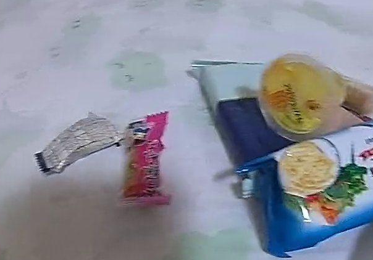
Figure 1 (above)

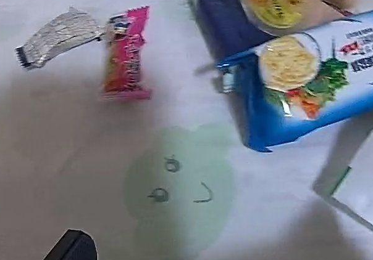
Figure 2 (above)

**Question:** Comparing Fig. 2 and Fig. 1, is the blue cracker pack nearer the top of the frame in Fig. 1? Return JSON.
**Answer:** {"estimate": "no"}

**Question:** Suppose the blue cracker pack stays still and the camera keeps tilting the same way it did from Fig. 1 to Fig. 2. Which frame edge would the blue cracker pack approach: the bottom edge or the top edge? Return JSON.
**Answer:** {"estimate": "the top edge"}

